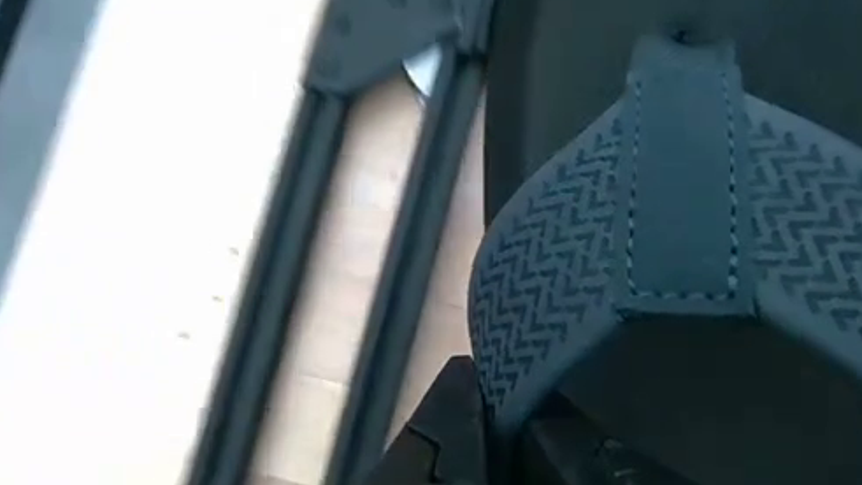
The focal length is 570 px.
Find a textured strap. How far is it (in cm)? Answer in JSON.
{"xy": [683, 231], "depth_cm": 7.6}
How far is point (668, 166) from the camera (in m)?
0.078
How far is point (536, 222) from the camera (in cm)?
8.6
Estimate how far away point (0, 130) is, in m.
0.273
